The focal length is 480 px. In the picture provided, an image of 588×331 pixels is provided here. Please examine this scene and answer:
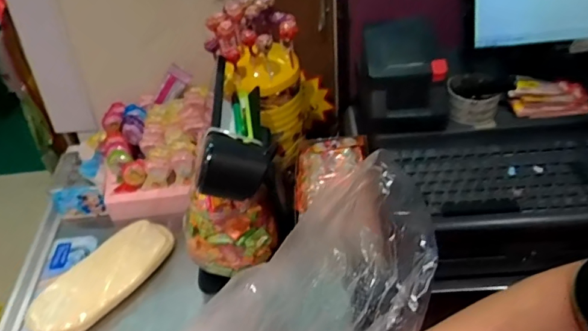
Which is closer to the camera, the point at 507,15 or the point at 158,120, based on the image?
the point at 507,15

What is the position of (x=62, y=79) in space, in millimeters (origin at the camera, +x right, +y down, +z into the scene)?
(-426, -157, 894)

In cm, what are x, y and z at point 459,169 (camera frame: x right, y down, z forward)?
(24.2, 0.6, 70.5)

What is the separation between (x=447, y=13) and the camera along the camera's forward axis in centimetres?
102.1

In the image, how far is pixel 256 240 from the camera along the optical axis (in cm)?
69.5

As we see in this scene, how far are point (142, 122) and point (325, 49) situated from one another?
0.361 meters

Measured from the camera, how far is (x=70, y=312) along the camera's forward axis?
28.27 inches

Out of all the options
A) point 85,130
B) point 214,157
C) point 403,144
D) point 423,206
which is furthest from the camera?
point 85,130

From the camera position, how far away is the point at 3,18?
32.65 inches

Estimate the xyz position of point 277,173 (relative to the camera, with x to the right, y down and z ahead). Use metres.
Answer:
(-0.025, 0.012, 0.711)

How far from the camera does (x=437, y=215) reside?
0.654 meters

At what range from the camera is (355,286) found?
439 mm

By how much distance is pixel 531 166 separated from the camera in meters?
0.695

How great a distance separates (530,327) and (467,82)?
0.463 meters

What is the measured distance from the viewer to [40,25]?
0.845m

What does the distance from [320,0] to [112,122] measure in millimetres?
433

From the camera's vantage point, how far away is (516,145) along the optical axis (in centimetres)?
72.4

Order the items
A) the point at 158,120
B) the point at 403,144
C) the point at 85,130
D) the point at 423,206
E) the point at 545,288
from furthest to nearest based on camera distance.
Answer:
1. the point at 85,130
2. the point at 158,120
3. the point at 403,144
4. the point at 423,206
5. the point at 545,288

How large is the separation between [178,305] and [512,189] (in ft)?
1.698

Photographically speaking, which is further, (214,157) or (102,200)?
(102,200)

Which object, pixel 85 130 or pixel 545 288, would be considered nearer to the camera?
pixel 545 288

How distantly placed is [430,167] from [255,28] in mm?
335

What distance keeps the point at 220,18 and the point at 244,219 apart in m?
0.310
